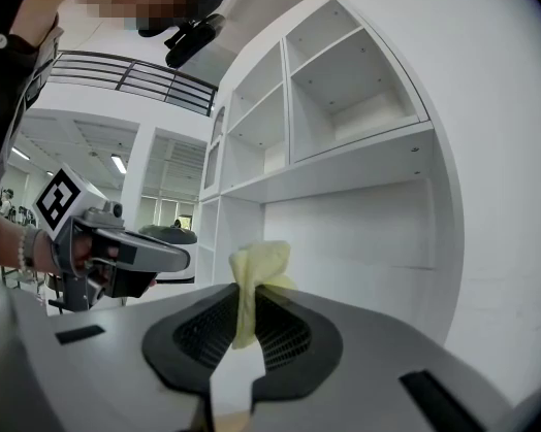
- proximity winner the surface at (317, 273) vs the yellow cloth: yellow cloth
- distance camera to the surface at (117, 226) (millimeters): 139
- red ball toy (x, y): not found
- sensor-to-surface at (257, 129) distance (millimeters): 664
